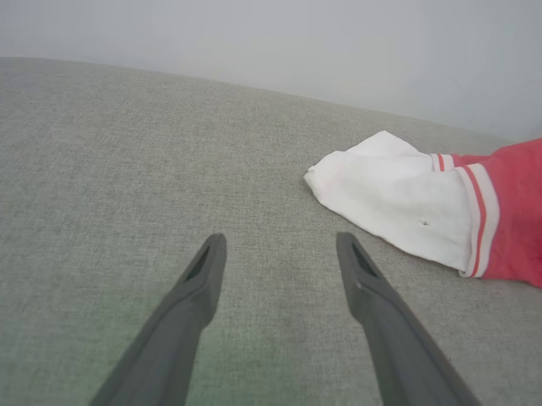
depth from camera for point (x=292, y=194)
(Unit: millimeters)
It's roughly 199 millimeters from the lens.

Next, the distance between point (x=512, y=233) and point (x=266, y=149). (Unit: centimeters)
About 18.3 centimeters apart.

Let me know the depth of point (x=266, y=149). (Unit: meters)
About 0.233 meters.

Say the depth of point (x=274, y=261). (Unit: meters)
Point (x=274, y=261) sits about 0.161 meters away.

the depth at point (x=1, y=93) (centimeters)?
Approximately 24.7 centimeters.

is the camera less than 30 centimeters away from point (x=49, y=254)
Yes

